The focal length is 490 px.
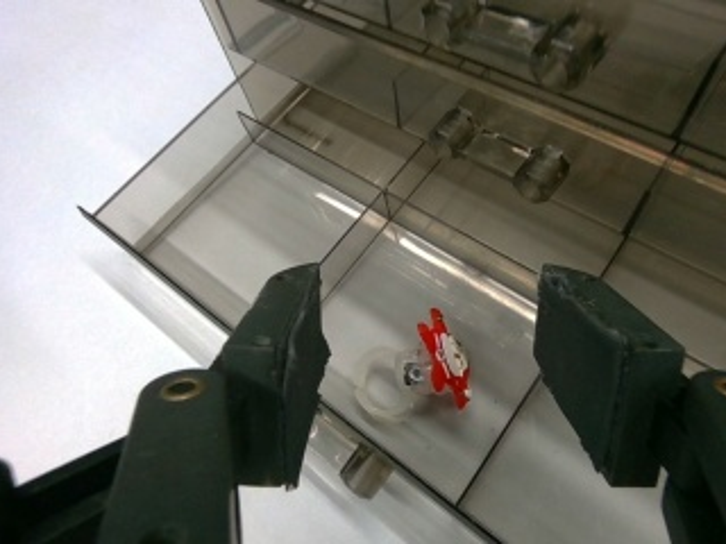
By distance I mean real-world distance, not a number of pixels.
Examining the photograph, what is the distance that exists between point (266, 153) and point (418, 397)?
0.118m

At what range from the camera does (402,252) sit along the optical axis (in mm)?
172

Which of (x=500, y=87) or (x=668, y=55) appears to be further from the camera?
(x=500, y=87)

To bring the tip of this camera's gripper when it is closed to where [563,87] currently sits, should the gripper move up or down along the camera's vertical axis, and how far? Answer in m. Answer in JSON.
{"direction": "up", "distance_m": 0.041}

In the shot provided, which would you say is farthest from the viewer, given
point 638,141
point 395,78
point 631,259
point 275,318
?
point 631,259

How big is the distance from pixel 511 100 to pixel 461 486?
0.101 meters

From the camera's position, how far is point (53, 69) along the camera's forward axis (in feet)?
0.860

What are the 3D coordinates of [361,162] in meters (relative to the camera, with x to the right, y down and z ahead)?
(0.000, -0.043, 0.194)

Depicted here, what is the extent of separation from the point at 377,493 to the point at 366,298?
60 mm

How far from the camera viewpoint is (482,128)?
0.124 metres

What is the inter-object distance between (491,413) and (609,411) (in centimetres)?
8.3

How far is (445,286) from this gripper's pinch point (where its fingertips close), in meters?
0.053

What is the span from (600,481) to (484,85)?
0.107m

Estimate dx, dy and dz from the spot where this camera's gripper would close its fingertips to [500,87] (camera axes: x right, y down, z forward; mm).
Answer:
(17, -49, 0)

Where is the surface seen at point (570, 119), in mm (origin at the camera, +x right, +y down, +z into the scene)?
(45, -33, 105)

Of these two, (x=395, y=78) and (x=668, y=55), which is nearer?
(x=668, y=55)

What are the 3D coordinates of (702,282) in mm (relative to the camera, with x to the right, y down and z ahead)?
(106, 3, 147)

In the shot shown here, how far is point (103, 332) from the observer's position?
0.180 meters

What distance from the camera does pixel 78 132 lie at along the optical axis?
0.234 meters

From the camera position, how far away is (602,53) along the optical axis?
0.089 metres

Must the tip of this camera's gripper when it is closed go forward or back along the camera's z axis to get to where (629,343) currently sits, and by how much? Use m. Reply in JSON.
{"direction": "back", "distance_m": 0.053}

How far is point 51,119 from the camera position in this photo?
0.242m

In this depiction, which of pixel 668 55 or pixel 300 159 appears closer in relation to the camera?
pixel 668 55

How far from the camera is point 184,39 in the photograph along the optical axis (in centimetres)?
25.7

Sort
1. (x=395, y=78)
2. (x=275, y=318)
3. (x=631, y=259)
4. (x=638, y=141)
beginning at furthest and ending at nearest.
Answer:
(x=631, y=259) > (x=395, y=78) > (x=638, y=141) > (x=275, y=318)

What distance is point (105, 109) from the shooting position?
9.43 inches
